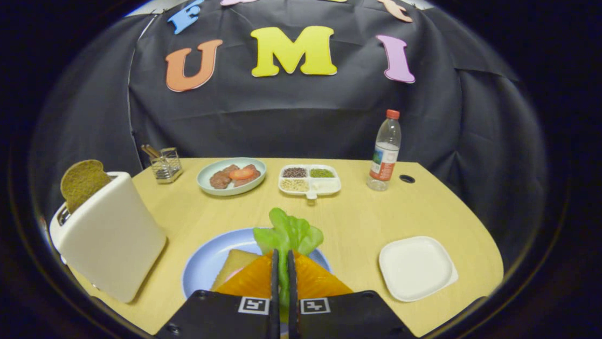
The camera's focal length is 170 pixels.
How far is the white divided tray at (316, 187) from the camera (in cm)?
45.2
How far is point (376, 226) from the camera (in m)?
0.30
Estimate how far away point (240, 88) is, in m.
0.63
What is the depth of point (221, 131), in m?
0.72
